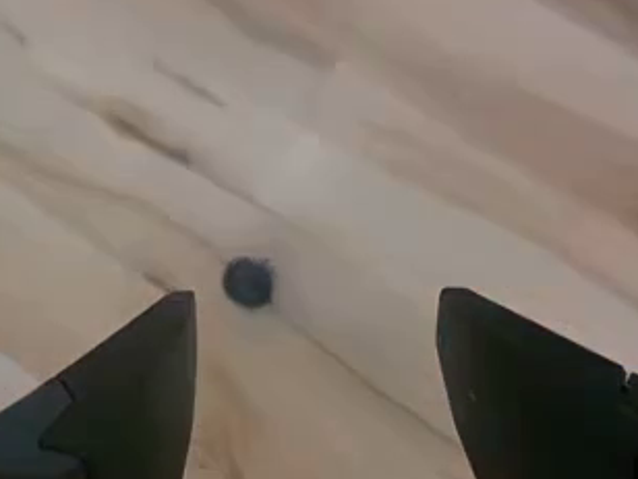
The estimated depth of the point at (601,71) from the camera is 203 mm.
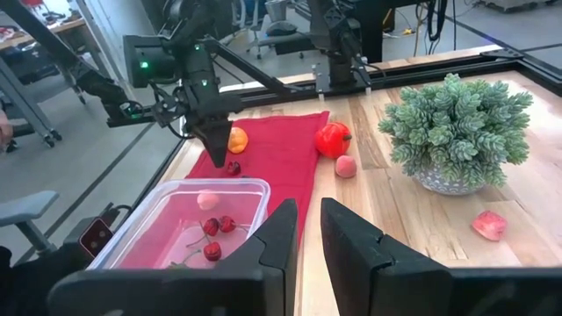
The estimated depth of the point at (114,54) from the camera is 3650 mm.
